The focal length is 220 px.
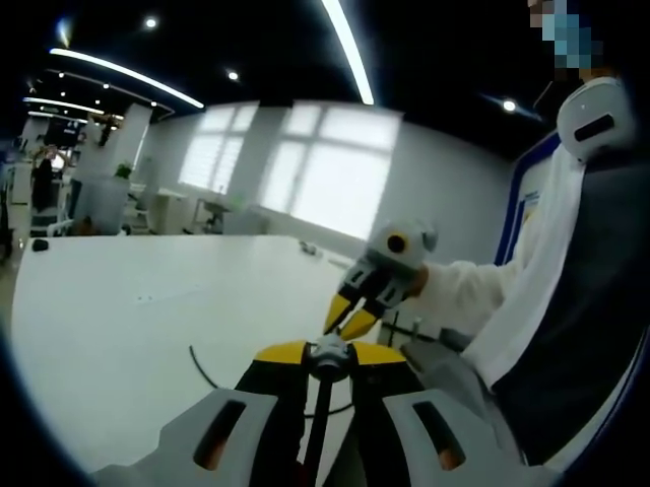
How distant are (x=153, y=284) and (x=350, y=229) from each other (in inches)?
87.57

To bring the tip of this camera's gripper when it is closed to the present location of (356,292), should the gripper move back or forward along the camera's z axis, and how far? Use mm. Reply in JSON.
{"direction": "forward", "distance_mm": 136}

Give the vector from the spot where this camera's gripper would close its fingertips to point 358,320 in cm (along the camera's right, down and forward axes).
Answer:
(2.7, 2.0, 9.9)

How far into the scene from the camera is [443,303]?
30.6 cm

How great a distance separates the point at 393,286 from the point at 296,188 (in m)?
2.633

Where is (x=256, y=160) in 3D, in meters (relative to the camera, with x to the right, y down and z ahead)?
(-1.060, -1.239, 2.864)

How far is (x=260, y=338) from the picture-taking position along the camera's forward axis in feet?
1.667

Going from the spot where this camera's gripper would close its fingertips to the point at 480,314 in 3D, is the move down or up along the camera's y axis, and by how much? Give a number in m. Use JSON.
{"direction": "down", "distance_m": 0.059}

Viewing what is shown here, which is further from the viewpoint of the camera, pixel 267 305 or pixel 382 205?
pixel 382 205

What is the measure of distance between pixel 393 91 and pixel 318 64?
101.1cm

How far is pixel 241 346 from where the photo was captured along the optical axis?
44.7cm

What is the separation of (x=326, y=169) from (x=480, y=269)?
2515mm

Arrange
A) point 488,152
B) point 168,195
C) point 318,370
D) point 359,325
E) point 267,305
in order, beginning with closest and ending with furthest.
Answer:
point 318,370 → point 359,325 → point 267,305 → point 488,152 → point 168,195

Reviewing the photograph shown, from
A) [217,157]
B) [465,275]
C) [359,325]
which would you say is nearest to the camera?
[359,325]

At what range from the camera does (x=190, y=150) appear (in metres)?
3.264

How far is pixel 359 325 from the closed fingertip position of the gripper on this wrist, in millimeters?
103

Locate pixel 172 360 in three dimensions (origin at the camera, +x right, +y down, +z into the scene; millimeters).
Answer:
(-314, 232, 299)

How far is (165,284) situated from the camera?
1.782 ft

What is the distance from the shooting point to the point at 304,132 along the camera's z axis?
8.708ft

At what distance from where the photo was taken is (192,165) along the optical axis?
127.78 inches

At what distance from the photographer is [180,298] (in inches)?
20.41

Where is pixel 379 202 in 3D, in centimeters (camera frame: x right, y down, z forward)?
(59.4, -50.2, 244.6)

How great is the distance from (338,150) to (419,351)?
7.796 ft

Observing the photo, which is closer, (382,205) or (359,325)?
(359,325)

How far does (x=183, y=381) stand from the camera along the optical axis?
267 millimetres

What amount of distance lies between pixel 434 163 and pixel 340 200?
1248mm

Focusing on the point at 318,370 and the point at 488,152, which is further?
the point at 488,152
